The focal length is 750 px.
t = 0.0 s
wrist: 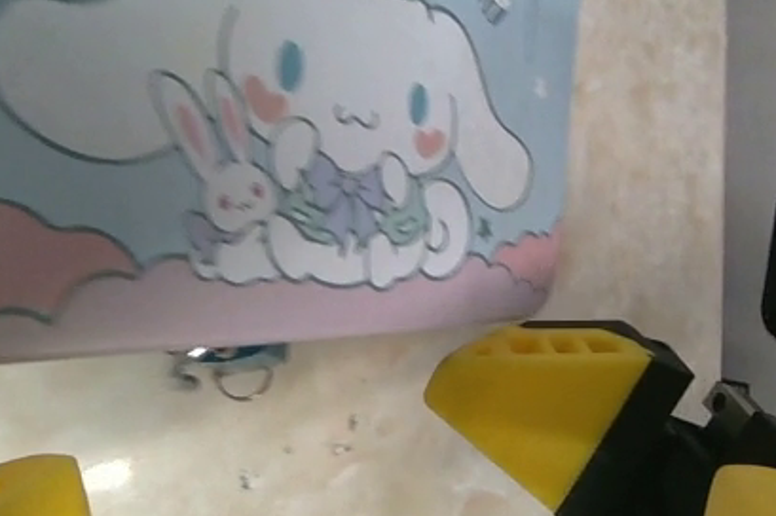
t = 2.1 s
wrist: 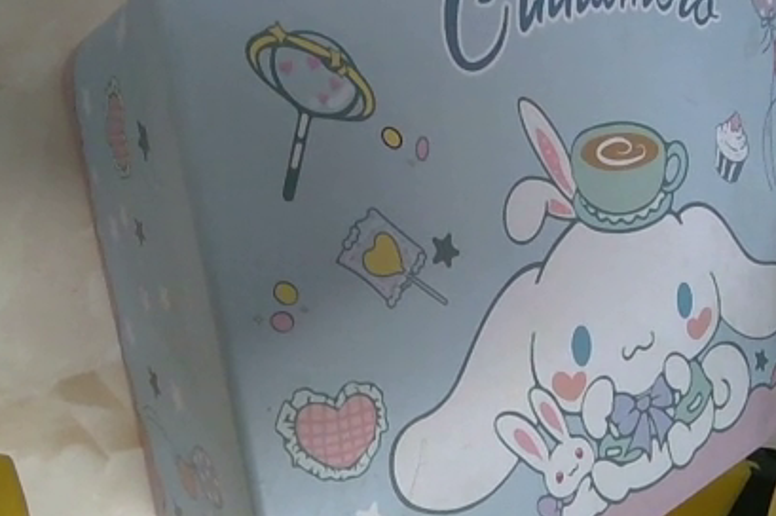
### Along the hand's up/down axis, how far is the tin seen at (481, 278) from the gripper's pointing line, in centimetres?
up 0.5

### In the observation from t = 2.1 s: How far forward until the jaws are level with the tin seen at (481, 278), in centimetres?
4.6

